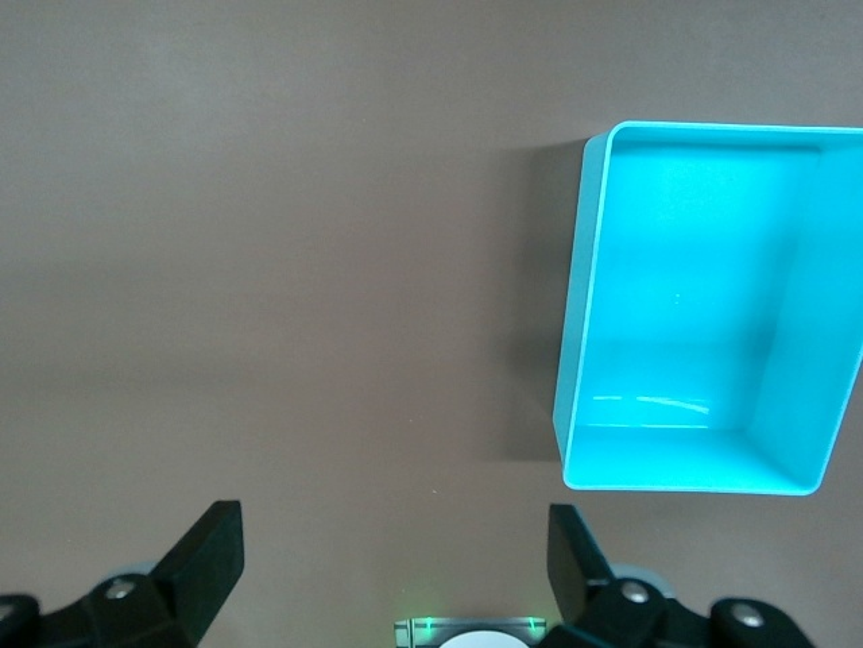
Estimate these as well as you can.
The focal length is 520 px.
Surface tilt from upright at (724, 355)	89°
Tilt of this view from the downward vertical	19°
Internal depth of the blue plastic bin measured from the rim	10.0 cm
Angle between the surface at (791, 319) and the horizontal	87°
